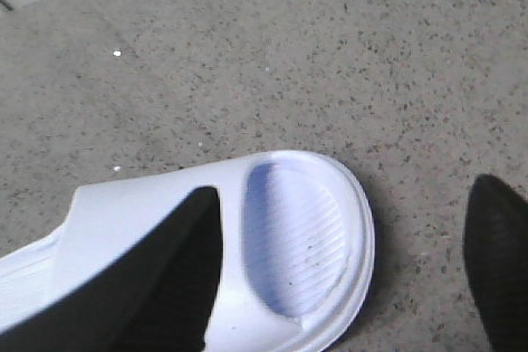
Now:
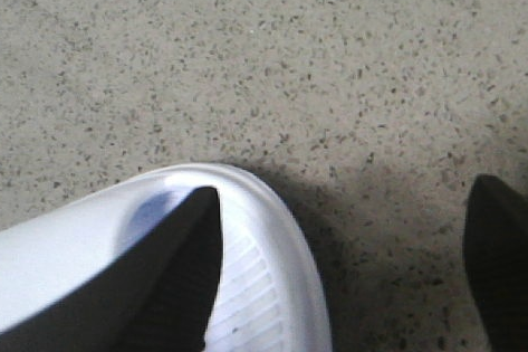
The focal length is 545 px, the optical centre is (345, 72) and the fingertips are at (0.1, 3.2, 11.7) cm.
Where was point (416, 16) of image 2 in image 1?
[447, 73]
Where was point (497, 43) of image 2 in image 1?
[499, 93]
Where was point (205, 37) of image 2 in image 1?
[298, 78]
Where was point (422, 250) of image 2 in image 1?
[436, 215]
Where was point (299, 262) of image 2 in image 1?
[363, 215]
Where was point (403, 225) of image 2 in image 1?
[425, 199]
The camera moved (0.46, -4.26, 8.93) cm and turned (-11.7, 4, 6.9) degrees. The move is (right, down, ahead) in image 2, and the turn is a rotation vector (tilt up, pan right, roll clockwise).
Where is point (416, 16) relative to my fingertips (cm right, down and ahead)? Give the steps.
Same point in image 1: (447, 73)
Lens distortion: small
With the camera's turn undone = (447, 73) rotated by (11.7, -4, -6.9) degrees = (402, -49)
Disparity in y = -49 - 16 = -65 px
Pixels from centre = -49 - 72 = -121 px
Depth = (focal length * move down - pixels from centre * move ahead) / disparity = (545 * (-4.26) - (-121) * 8.93) / (-65) = (-2321.7 - (-1080.53)) / (-65) = -1241.17 / (-65) = 19.1 cm
Right of the camera = (x - centre x) * depth / focal length = (416 - 345) * 19.1 / 545 = 2.5 cm
Down from the camera = (y - centre y) * depth / focal length = (16 - 72) * 19.1 / 545 = -2.0 cm
From the fingertips = (right, down, depth) - fingertips = (2.5, -2.0, 19.1) - (0.1, 3.2, 11.7) = (2.4, -5.2, 7.4) cm
Between the fingers? no
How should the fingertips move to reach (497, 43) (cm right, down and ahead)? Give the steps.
Same point in image 1: (499, 93)
Lens distortion: small
With the camera's turn undone = (499, 93) rotated by (11.7, -4, -6.9) degrees = (455, -35)
Disparity in y = -35 - 43 = -78 px
Pixels from centre = -35 - 72 = -107 px
Depth = (focal length * move down - pixels from centre * move ahead) / disparity = (545 * (-4.26) - (-107) * 8.93) / (-78) = (-2321.7 - (-955.51)) / (-78) = -1366.19 / (-78) = 17.5 cm
Right of the camera = (x - centre x) * depth / focal length = (497 - 345) * 17.5 / 545 = 4.9 cm
Down from the camera = (y - centre y) * depth / focal length = (43 - 72) * 17.5 / 545 = -0.9 cm
From the fingertips = (right, down, depth) - fingertips = (4.9, -0.9, 17.5) - (0.1, 3.2, 11.7) = (4.8, -4.1, 5.8) cm
Between the fingers? no
